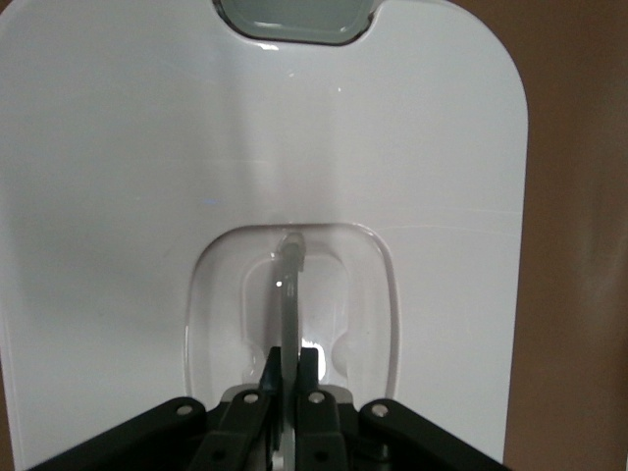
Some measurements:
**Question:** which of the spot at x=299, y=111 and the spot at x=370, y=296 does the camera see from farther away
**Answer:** the spot at x=370, y=296

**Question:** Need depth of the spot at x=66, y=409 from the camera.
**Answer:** 17.0 centimetres

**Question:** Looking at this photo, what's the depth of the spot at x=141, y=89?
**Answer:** 15.1 centimetres

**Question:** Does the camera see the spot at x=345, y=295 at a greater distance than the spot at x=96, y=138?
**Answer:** yes

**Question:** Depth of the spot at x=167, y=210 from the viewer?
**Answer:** 15.9 centimetres

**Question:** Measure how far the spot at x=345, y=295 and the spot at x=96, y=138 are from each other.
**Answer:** 12.8 centimetres

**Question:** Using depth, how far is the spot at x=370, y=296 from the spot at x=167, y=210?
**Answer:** 10.3 centimetres

